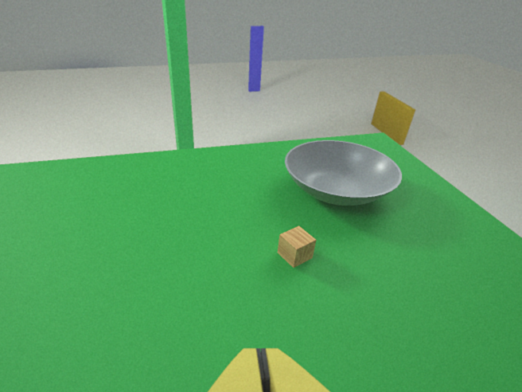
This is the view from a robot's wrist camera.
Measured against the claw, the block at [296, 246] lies right.
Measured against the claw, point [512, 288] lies right.
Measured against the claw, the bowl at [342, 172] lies right.
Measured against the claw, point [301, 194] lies right.
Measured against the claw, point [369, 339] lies right.
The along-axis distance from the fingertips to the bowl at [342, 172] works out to 39.6 centimeters.
